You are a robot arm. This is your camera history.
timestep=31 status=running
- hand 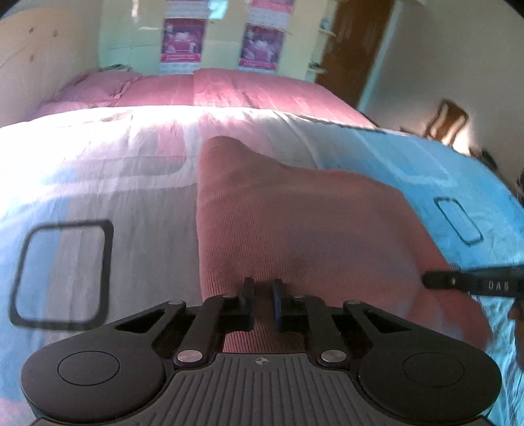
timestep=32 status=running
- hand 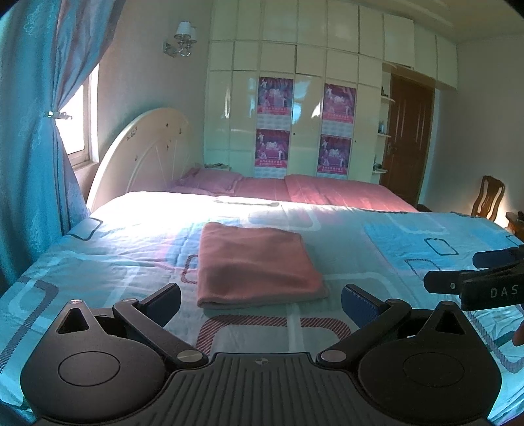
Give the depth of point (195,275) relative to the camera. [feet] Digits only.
2
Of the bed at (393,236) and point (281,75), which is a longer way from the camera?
point (281,75)
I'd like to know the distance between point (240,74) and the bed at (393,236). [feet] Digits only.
8
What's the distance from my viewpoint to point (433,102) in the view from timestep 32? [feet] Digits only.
9
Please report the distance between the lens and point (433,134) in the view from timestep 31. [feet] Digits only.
7
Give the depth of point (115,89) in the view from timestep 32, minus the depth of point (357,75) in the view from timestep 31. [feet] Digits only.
-6
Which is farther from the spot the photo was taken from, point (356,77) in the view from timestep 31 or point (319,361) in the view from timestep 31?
point (356,77) in the view from timestep 31
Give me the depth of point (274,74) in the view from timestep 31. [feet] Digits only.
7
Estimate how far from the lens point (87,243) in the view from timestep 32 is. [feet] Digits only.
2
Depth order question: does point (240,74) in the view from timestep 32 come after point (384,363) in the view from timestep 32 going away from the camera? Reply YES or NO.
YES
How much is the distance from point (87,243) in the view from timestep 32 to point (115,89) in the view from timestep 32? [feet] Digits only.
3
